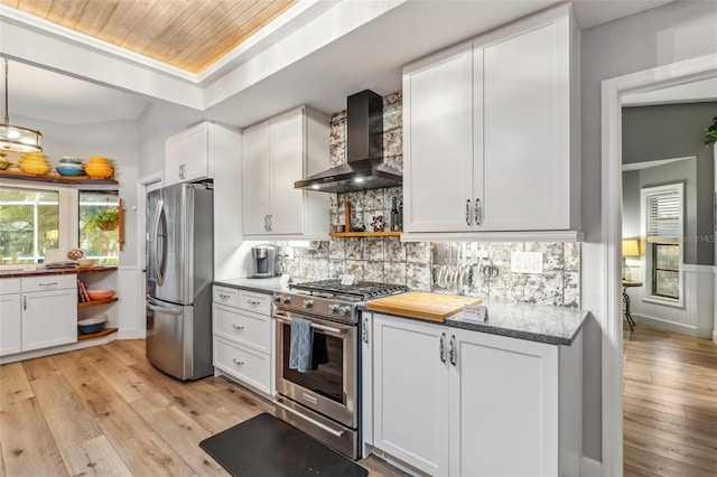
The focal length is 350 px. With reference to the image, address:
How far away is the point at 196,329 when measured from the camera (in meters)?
3.23

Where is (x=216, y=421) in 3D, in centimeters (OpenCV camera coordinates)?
(-104, 134, 255)

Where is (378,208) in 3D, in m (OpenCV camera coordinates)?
(0.16, -0.24, 2.88)

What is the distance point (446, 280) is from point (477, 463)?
1.10m

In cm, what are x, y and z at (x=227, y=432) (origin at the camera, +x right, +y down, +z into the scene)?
(-90, 134, 239)

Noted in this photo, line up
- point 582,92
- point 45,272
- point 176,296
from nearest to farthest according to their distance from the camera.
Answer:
point 582,92, point 176,296, point 45,272

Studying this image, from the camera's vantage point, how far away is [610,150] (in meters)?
1.83

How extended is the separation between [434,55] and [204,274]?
268cm

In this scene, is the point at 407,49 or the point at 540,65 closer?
the point at 540,65

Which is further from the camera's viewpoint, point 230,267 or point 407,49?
point 230,267

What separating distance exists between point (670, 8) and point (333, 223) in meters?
2.51

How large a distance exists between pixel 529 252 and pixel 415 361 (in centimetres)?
94

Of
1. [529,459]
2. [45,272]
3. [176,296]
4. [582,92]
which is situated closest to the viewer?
[529,459]

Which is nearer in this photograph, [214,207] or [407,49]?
[407,49]

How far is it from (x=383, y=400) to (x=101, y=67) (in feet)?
9.82

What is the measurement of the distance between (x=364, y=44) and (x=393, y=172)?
2.70 feet

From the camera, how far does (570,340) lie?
1.38 m

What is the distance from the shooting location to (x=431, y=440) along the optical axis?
1796mm

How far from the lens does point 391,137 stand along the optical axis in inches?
108

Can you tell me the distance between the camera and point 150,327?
3.60m

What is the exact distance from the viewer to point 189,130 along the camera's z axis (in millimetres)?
3629

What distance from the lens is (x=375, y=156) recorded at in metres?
2.70

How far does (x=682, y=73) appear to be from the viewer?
164 centimetres
